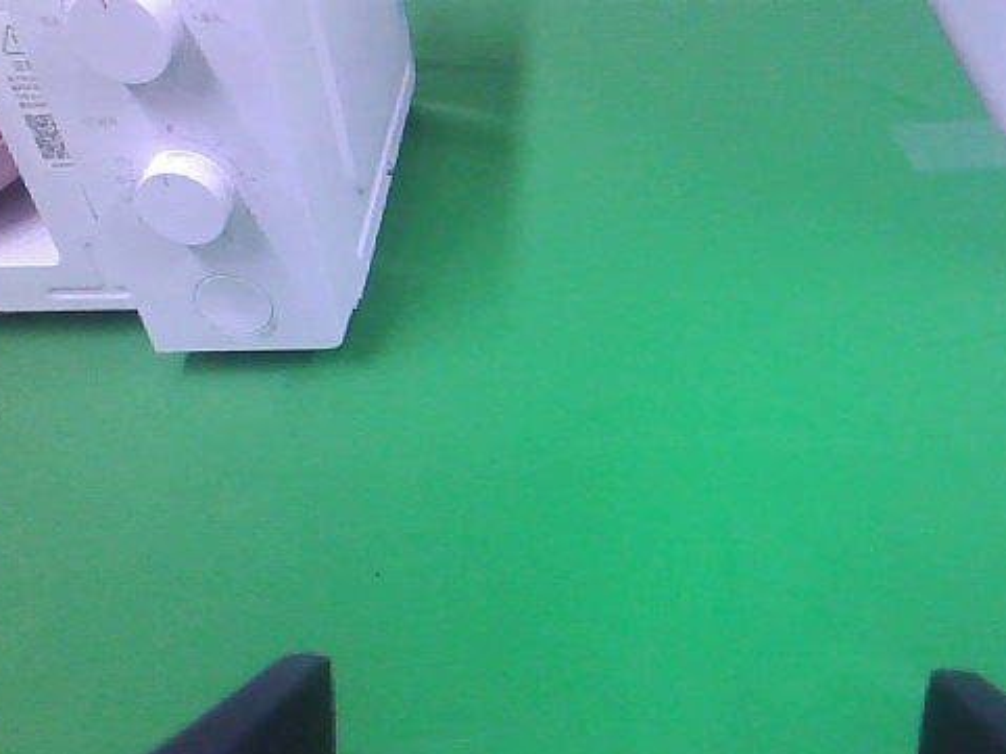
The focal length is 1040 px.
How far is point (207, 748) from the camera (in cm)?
9.3
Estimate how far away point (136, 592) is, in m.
0.438
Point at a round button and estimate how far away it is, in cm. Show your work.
Location: (184, 193)
Opposite edges: (167, 236), (206, 158)
Size in the image = √((206 - 167)² + (236 - 158)²) = 87 px
Real size ≈ 3.8 cm
Distance from the camera = focal length × real size / size in the image = 1040 × 3.8 / 87 = 45.4 cm
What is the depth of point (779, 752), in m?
0.391
